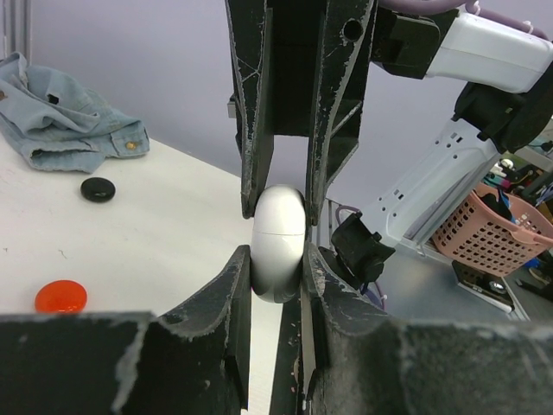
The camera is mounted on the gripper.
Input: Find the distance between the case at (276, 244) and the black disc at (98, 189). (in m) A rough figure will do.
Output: approx 0.49 metres
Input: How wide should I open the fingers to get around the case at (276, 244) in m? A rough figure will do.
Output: Looks like 0.02 metres.
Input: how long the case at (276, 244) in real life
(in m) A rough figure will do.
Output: Looks like 0.05 metres.
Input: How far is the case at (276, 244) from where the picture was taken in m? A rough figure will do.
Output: The case at (276, 244) sits about 0.12 metres away.
